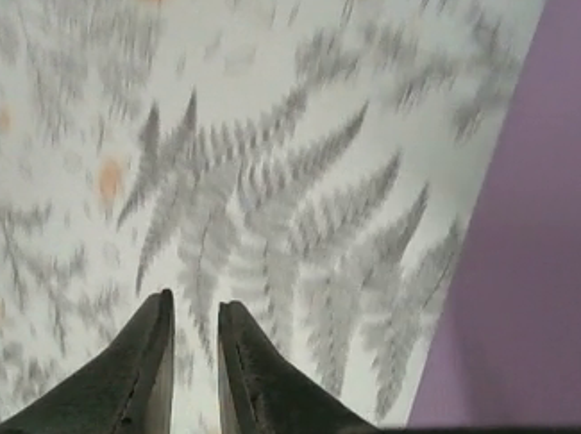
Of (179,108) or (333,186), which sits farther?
(179,108)

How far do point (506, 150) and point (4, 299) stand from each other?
0.228m

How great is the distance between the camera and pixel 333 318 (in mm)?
219

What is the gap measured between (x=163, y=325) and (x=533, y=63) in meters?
0.122

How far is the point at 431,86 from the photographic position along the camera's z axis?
203mm

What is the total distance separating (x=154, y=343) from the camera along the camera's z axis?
11.2cm

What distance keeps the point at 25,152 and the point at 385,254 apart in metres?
0.176

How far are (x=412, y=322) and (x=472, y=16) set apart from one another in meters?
0.086

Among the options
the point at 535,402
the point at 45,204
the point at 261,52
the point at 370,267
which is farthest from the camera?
the point at 45,204

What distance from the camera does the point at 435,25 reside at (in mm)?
203

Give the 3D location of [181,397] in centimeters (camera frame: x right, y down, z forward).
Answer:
(-4.0, 6.5, 25.1)

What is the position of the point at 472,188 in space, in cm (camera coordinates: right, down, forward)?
(4.8, -0.8, 19.7)

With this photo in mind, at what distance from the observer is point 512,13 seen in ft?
0.630

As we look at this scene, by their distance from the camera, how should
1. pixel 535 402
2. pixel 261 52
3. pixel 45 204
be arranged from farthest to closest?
pixel 45 204, pixel 261 52, pixel 535 402

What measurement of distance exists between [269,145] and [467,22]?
71 millimetres

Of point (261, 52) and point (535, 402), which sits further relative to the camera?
point (261, 52)

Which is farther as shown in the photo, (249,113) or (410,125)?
(249,113)

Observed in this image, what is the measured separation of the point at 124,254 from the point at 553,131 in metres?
0.158

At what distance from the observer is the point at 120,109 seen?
0.270 meters

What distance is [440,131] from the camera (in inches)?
7.94

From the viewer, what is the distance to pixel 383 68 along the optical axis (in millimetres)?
211

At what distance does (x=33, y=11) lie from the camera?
0.988 feet

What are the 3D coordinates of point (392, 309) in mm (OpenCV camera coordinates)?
(29, 27, 209)
